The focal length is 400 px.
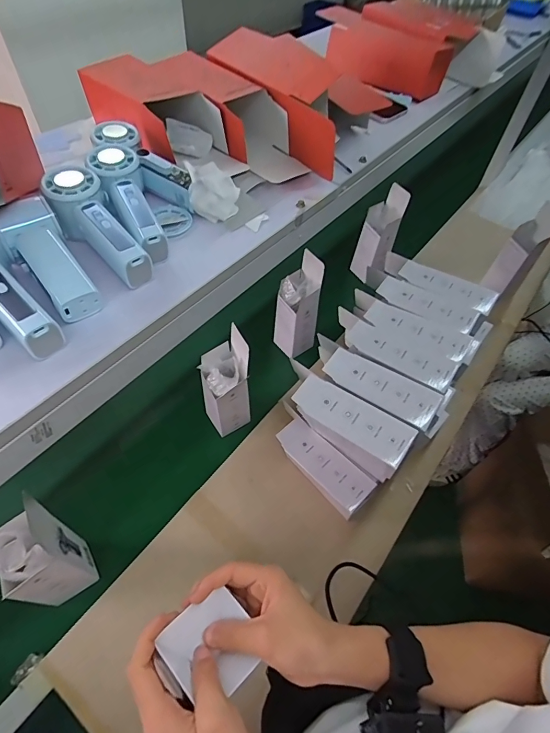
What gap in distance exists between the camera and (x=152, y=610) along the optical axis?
663 mm

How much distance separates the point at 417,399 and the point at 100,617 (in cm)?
61.9

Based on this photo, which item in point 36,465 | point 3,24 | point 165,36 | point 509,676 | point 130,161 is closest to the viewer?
point 509,676

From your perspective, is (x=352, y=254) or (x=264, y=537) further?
(x=352, y=254)

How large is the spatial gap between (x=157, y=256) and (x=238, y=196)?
0.15m

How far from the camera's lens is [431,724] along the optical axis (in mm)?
343

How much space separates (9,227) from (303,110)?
0.37m

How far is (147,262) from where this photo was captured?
397 millimetres

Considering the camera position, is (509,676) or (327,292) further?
(327,292)

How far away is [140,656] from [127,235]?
369mm

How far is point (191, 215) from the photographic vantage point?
486 millimetres

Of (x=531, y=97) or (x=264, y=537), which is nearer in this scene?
(x=264, y=537)

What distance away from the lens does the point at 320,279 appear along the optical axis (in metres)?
0.83

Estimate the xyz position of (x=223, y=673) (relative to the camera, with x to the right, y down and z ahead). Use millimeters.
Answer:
(-43, 256, 331)

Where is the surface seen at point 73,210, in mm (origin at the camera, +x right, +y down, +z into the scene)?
(-209, -162, 413)

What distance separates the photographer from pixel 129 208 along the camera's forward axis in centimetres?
42.6

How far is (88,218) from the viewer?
1.332ft

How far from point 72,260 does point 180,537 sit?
1.733 ft

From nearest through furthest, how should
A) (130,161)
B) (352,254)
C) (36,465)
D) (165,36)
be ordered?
(130,161), (36,465), (352,254), (165,36)

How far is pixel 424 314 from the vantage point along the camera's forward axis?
75.7 cm

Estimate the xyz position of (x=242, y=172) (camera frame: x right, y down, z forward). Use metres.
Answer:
(-0.043, -0.259, 0.528)

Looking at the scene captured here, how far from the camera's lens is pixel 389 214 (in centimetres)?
101.4

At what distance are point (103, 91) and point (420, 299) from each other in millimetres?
621
